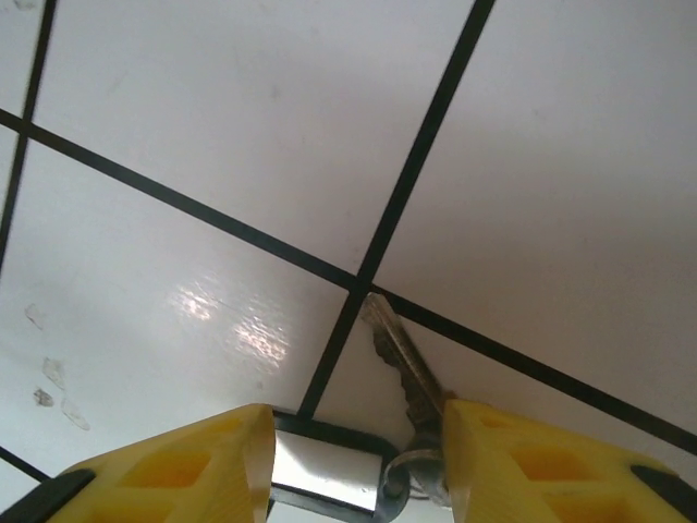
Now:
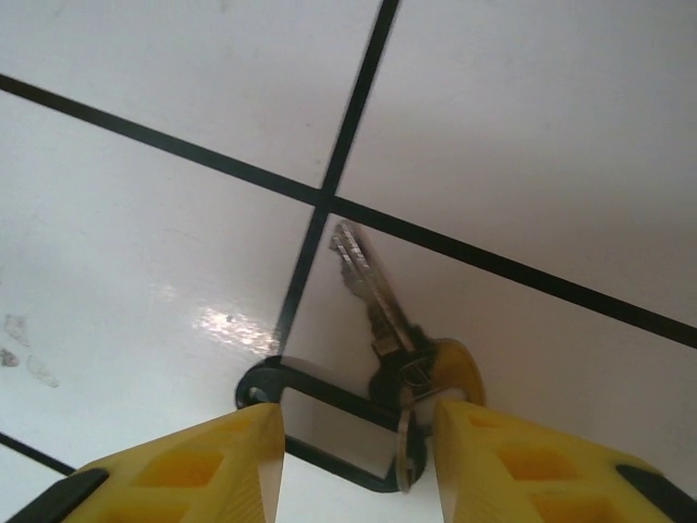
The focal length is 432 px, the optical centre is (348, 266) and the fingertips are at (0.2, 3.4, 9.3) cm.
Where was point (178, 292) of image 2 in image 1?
[211, 357]
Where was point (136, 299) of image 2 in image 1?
[170, 358]
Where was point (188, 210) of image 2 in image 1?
[226, 281]
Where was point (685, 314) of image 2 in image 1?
out of view
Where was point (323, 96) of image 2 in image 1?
[366, 188]
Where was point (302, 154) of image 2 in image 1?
[341, 240]
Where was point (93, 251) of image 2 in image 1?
[131, 308]
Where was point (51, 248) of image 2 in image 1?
[92, 302]
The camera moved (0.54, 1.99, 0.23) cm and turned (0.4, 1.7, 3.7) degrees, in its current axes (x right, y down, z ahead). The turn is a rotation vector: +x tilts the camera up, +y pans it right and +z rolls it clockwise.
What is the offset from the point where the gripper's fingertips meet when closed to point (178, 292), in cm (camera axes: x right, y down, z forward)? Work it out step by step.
Same point in image 1: (211, 357)
Lens distortion: small
Without the rotation = (211, 357) rotated by (-0.4, -1.7, -3.7) degrees = (203, 370)
Parallax in y = 370 - 292 = 78 px
Pixels from centre = 370 - 266 = 104 px
Depth = (focal length * move down - pixels from centre * move ahead) / parallax = (432 * 1.99 - 104 * 0.23) / 78 = (859.68 - 23.92) / 78 = 835.76 / 78 = 10.7 cm
Right of the camera = (x - centre x) * depth / focal length = (178 - 348) * 10.7 / 432 = -4.2 cm
Down from the camera = (y - centre y) * depth / focal length = (292 - 266) * 10.7 / 432 = 0.6 cm
From the fingertips = (right, down, depth) - fingertips = (-4.2, 0.6, 10.7) - (0.2, 3.4, 9.3) = (-4.4, -2.8, 1.4) cm
Would the fingertips close on that exact spot? no
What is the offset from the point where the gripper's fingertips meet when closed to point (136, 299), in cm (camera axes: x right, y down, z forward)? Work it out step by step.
Same point in image 1: (170, 358)
Lens distortion: small
Without the rotation = (170, 358) rotated by (-0.4, -1.7, -3.7) degrees = (161, 374)
Parallax in y = 374 - 299 = 75 px
Pixels from centre = 374 - 266 = 108 px
Depth = (focal length * move down - pixels from centre * move ahead) / parallax = (432 * 1.99 - 108 * 0.23) / 75 = (859.68 - 24.84) / 75 = 834.84 / 75 = 11.1 cm
Right of the camera = (x - centre x) * depth / focal length = (136 - 348) * 11.1 / 432 = -5.4 cm
Down from the camera = (y - centre y) * depth / focal length = (299 - 266) * 11.1 / 432 = 0.8 cm
From the fingertips = (right, down, depth) - fingertips = (-5.4, 0.8, 11.1) - (0.2, 3.4, 9.3) = (-5.6, -2.6, 1.8) cm
Would the fingertips close on that exact spot? no
